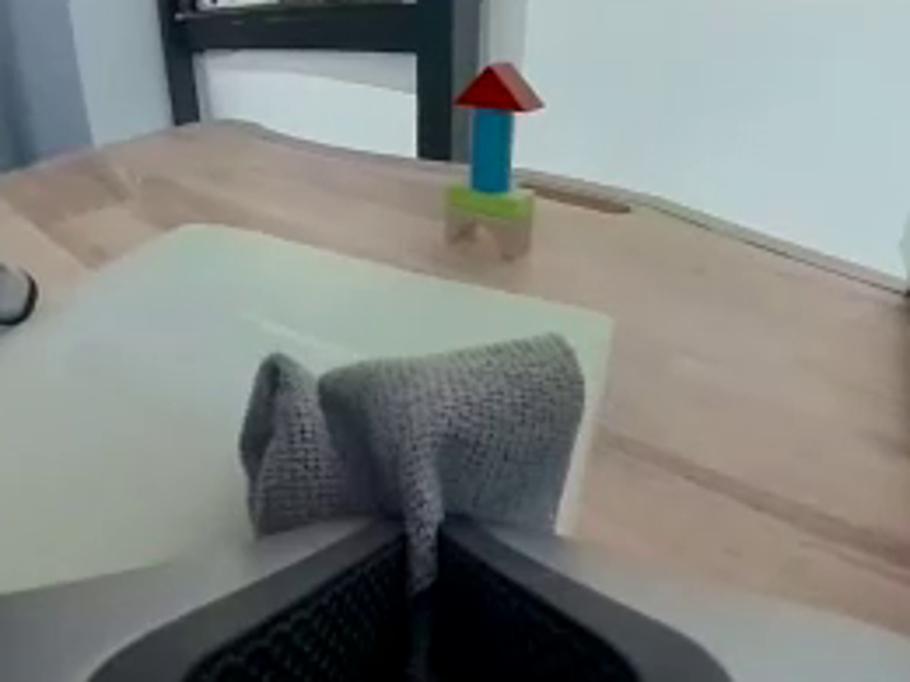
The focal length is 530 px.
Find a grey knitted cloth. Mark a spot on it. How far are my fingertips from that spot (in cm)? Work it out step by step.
Where the fingertips would meet: pixel (401, 514), depth ≈ 10.7 cm
Grey knitted cloth: pixel (418, 442), depth ≈ 10.1 cm
Forward = object depth − fingertip depth = 10.1 − 10.7 = -0.6 cm
Right of the fingertips ≈ 0.4 cm
Down from the fingertips ≈ -1.8 cm
Distance = √(forward² + right² + down²) = √((-0.6)² + 0.4² + (-1.8)²) = 1.9 cm
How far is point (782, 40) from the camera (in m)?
0.602
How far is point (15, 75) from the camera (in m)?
1.478
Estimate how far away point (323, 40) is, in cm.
101.5
